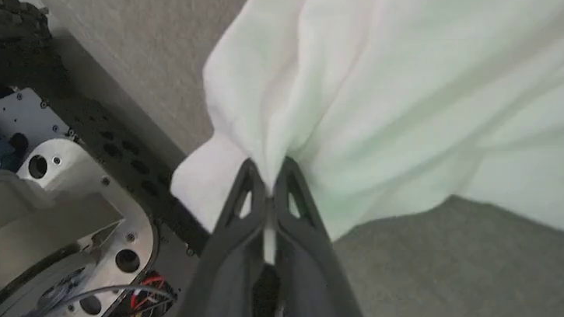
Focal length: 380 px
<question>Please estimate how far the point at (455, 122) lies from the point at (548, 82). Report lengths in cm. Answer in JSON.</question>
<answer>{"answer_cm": 2.5}</answer>
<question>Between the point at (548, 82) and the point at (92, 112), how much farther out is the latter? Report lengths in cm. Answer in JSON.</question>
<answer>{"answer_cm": 36.0}</answer>
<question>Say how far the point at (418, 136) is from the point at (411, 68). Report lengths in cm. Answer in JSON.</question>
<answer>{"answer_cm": 1.9}</answer>
